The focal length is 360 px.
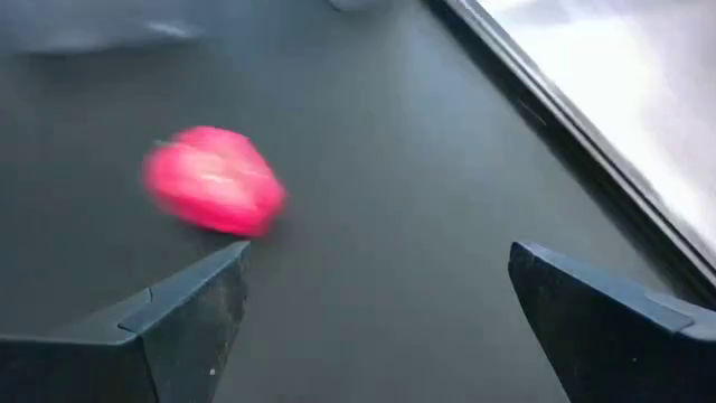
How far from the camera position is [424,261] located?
0.28 meters

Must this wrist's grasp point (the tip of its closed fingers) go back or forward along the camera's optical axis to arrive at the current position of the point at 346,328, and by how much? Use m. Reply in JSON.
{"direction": "forward", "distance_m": 0.143}

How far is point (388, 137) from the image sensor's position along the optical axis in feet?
1.11

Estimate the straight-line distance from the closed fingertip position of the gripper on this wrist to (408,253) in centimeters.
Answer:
17.8

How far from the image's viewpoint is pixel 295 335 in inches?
9.72

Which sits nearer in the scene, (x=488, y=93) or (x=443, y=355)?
(x=443, y=355)

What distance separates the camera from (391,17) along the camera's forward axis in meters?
0.42

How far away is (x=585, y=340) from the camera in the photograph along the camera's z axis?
7.8 cm

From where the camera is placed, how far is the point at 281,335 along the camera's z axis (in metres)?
0.25

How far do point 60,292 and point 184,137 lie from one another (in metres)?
0.15

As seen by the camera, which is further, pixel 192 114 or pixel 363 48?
pixel 363 48

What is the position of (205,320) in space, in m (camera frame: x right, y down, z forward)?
(-0.033, 0.025, 0.078)

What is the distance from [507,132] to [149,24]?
36.2cm

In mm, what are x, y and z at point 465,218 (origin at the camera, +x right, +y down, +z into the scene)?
(89, 13, 302)

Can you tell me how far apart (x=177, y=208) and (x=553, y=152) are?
1.082 feet

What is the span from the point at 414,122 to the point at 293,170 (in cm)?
12.5

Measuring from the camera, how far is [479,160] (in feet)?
1.09

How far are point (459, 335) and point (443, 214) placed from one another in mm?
96

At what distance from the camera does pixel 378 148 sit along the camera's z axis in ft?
1.08

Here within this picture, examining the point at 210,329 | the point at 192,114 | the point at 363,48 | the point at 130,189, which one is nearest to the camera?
the point at 210,329

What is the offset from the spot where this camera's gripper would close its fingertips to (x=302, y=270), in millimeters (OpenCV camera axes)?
(-52, 31, 160)

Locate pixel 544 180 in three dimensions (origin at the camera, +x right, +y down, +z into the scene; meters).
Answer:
(0.169, -0.020, 0.329)

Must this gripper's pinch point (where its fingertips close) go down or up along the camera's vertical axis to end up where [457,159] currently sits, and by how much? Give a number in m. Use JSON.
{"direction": "up", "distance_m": 0.058}

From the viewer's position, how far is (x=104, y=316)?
0.06m

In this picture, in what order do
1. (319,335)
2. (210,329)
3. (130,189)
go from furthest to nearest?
(130,189)
(319,335)
(210,329)

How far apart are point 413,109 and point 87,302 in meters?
0.31

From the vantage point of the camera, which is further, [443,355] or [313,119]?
[313,119]
